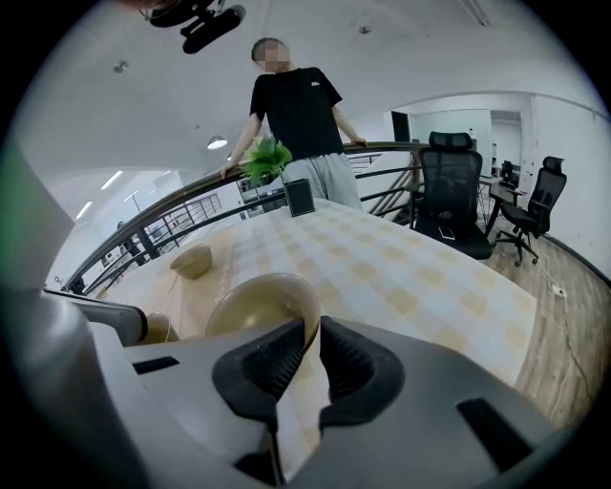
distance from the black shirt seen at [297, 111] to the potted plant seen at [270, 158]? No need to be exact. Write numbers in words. forty-one centimetres
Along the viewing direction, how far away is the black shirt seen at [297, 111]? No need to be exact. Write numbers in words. fifty-three centimetres
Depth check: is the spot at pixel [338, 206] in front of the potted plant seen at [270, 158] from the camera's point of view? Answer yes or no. no
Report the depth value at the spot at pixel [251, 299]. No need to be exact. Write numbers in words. fifteen centimetres
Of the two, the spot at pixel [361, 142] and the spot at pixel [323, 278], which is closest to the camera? the spot at pixel [323, 278]
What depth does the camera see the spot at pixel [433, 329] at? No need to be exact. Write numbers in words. eleven centimetres
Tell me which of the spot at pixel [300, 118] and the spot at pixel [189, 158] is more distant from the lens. the spot at pixel [189, 158]
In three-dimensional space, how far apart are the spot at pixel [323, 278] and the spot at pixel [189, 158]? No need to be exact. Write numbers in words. five hundred thirty-nine centimetres
